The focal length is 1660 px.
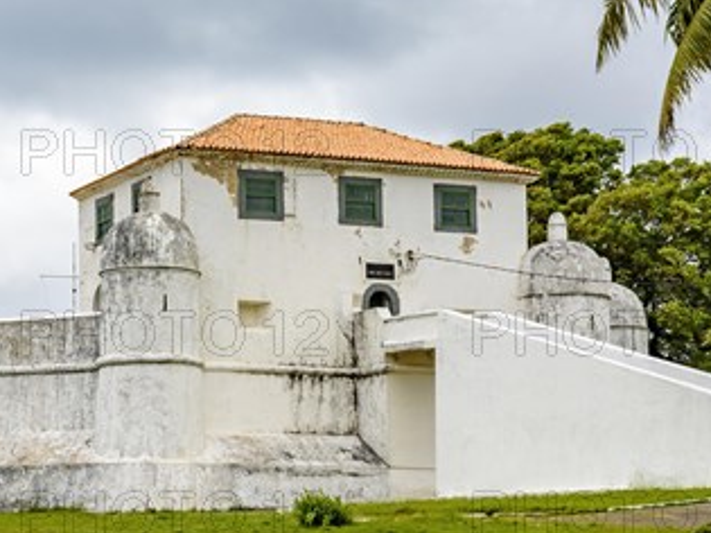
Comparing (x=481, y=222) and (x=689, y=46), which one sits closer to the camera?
(x=689, y=46)

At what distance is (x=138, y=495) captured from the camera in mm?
29637

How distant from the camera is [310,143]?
1385 inches

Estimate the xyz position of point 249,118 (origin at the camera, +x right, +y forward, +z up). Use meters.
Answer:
(-2.33, 36.40, 3.25)

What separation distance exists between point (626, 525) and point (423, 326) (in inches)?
434

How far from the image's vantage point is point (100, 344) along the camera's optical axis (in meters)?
31.3

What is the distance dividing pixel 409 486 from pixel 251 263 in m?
5.40

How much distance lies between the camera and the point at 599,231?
1683 inches

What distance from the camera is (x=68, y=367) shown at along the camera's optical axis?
1247 inches

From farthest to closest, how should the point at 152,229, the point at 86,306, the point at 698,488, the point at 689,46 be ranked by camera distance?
1. the point at 86,306
2. the point at 152,229
3. the point at 698,488
4. the point at 689,46

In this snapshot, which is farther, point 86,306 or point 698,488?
point 86,306

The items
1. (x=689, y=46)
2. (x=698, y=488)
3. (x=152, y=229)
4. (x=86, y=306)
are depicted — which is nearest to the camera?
(x=689, y=46)

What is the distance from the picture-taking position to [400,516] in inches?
1016

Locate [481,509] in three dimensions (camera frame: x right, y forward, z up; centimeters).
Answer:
(192, 2570, -371)

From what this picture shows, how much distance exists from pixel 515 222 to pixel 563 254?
1794mm

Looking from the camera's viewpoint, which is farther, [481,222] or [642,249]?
[642,249]

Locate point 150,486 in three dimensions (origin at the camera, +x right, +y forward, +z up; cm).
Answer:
(-369, 2977, -396)

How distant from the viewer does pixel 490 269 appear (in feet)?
117

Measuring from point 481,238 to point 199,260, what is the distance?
6.63 m

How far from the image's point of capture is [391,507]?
28.8m

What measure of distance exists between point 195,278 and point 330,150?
5004 millimetres

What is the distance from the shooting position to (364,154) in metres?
34.9

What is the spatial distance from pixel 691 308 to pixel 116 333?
17229 mm
